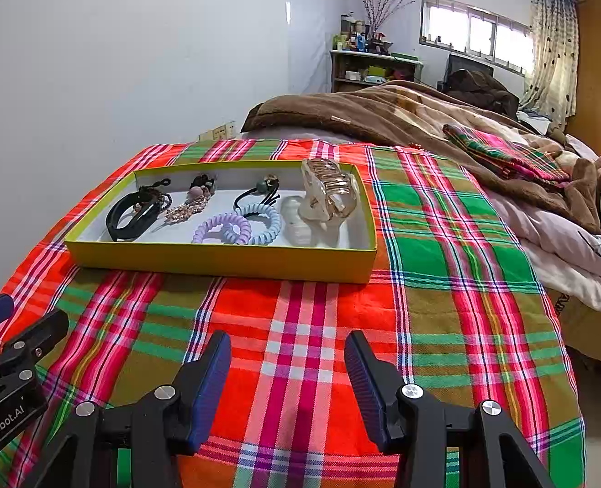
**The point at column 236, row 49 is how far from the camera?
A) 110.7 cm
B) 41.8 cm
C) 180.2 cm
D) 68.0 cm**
A) 110.7 cm

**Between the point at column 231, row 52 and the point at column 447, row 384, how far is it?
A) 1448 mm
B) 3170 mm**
A) 1448 mm

